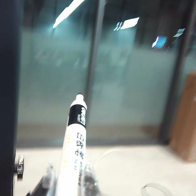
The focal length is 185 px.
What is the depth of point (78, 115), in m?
0.134
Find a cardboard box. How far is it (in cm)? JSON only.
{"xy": [194, 118], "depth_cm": 152.3}
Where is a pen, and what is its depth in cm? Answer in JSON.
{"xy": [76, 135], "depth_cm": 11.3}
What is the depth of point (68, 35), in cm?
149.5
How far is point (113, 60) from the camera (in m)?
1.660
